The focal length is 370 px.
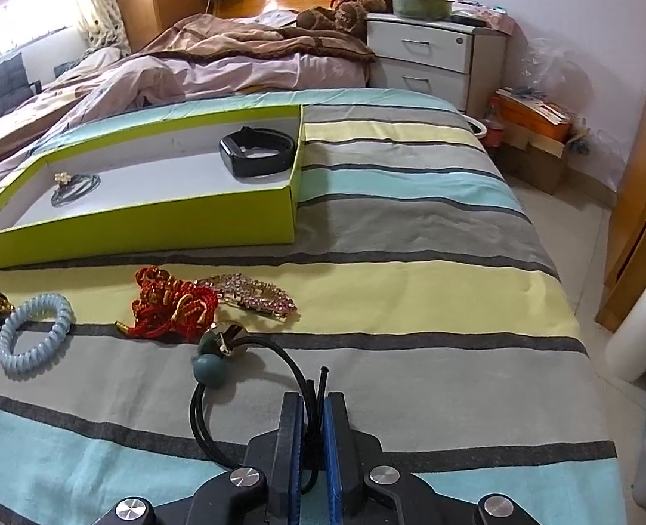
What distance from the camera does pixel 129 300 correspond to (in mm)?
172

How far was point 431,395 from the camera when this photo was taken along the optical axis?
0.128 m

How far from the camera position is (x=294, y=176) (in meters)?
0.188

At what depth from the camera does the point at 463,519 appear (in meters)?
0.056

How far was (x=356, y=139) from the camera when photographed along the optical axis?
11.98 inches

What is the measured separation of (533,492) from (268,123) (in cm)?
30.5

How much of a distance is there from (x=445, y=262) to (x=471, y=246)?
0.89 inches

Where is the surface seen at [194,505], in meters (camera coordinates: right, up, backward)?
(-0.025, -0.046, -0.057)

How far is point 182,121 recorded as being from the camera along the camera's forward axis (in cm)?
29.6

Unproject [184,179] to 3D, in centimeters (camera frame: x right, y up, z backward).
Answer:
(-10.4, 6.6, -26.3)

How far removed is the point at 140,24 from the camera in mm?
1982

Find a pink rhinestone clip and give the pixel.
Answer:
(259,294)

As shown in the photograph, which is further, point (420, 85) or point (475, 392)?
point (420, 85)

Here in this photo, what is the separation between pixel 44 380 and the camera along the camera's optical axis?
0.133 metres

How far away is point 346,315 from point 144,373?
9.2 cm

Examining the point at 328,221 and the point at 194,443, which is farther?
the point at 328,221

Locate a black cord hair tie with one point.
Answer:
[247,383]

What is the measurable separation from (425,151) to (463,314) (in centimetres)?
17.3

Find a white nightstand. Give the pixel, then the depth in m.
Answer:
[432, 55], 1.054 m

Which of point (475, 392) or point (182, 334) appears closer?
point (475, 392)

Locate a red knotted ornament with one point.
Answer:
(172, 309)
